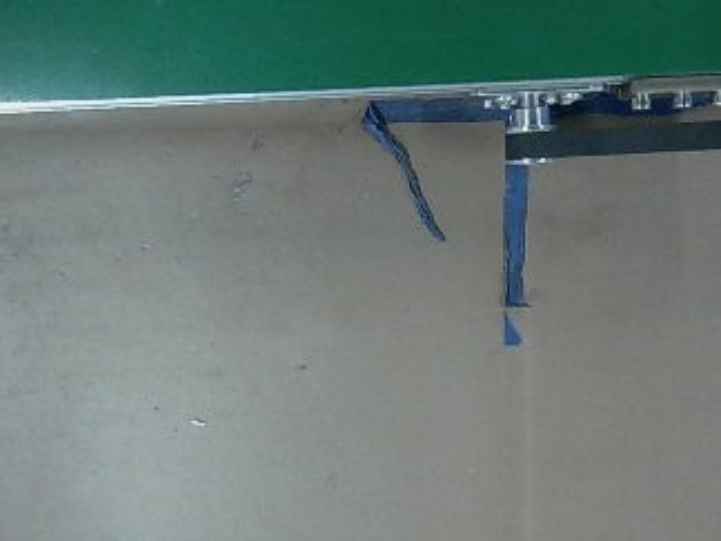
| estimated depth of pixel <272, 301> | 45.4cm |
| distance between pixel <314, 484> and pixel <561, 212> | 16.2cm |
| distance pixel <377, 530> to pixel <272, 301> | 11.3cm |
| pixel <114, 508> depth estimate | 46.6cm |
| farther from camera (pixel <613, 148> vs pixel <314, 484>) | pixel <314, 484> |
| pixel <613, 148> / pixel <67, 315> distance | 24.4cm |
